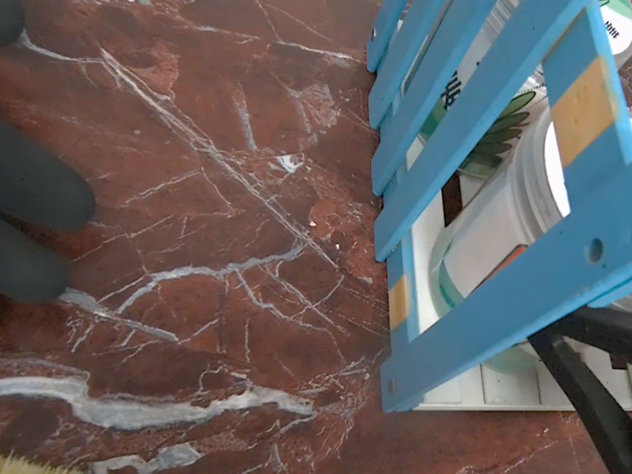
Which one is less deep in the scene, point [110, 265] or point [349, 15]? -> point [110, 265]
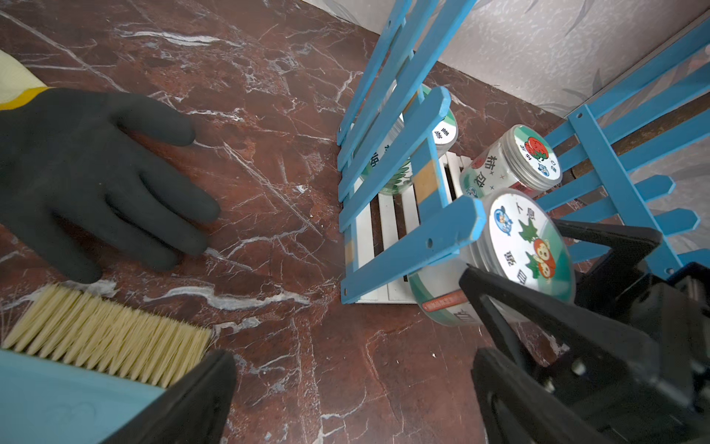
Which one is less deep in the scene, point [139, 257] or point [314, 113]? -> point [139, 257]
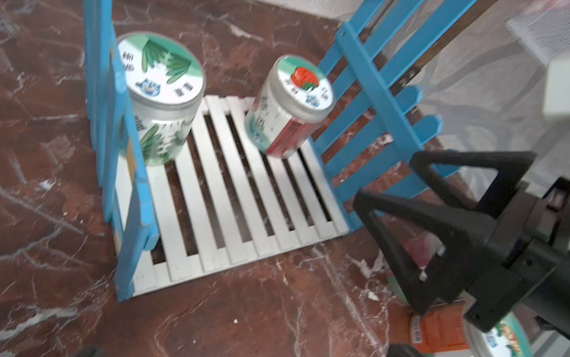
Which one is less deep in the scene, point [69, 118] or point [138, 240]? -> point [138, 240]
